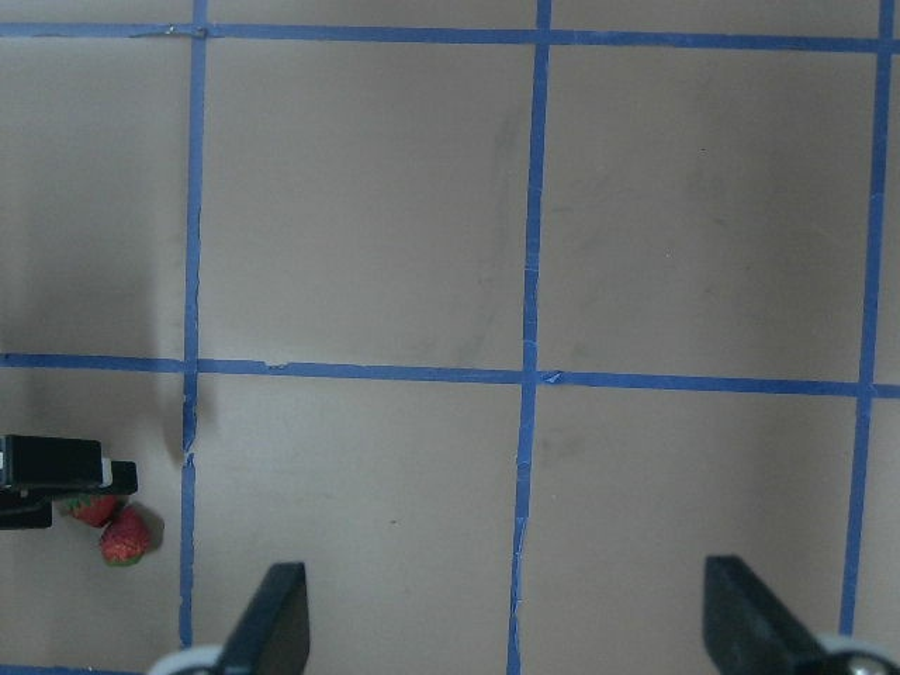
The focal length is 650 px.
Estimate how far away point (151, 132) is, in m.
0.464
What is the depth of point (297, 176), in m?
0.463
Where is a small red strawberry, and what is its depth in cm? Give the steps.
Position in the image: (127, 537)
Opposite edges: (109, 524), (141, 556)
Size in the image = √((141 − 109)² + (556 − 524)²) = 45 px
True size ≈ 3.2 cm
Depth = focal length × true size ÷ size in the image = 650 × 3.2 ÷ 45 = 46.2 cm
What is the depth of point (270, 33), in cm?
45.8
